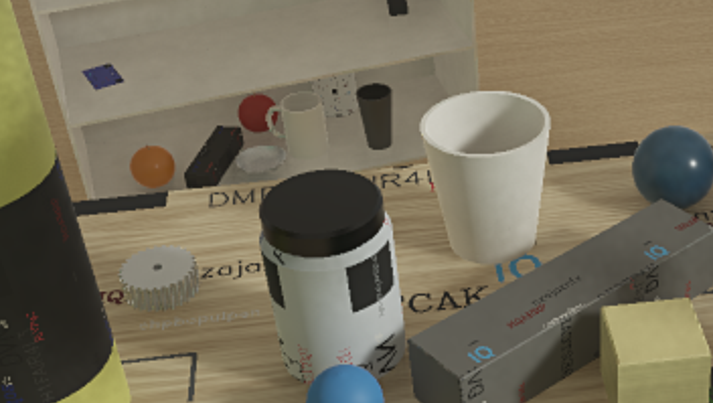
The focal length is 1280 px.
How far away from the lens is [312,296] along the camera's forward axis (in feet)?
2.164

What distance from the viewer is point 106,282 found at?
31.95 inches

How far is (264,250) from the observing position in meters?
0.669

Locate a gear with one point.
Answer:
(159, 278)

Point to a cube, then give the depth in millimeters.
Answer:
[655,365], 620 millimeters

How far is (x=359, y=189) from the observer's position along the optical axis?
672 millimetres

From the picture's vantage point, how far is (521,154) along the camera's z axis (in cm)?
73.0

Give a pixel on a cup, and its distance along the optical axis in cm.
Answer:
[489,185], 73.9 cm
